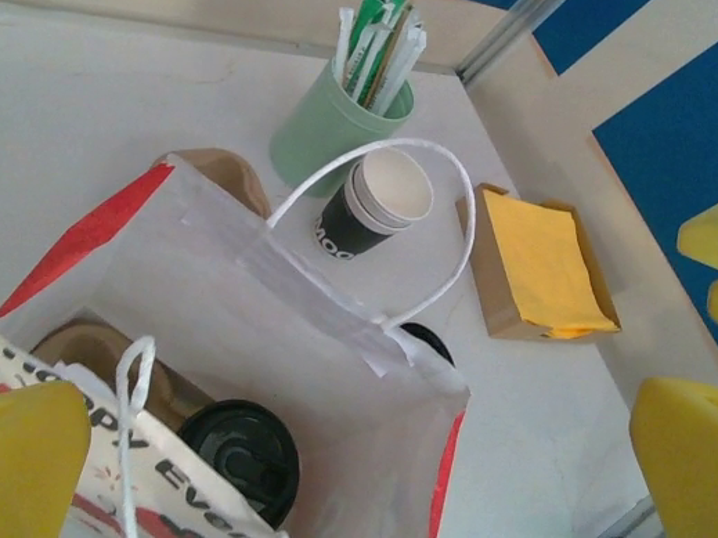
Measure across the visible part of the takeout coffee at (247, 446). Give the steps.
Actual size ≈ 8.1 cm
Opposite edges: (207, 407), (296, 494)
Size in pixels = sqrt((296 - 207)^2 + (494 - 407)^2) = 124 px
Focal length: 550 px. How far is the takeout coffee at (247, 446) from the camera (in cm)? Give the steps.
Depth = focal length * actual size / size in pixels = 550 * 8.1 / 124 = 35.9 cm
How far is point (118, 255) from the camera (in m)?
0.354
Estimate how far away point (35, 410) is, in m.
0.081
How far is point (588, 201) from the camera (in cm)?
87.6
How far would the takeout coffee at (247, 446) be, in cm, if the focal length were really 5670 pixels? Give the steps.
Depth = focal length * actual size / size in pixels = 5670 * 8.1 / 124 = 370.4 cm
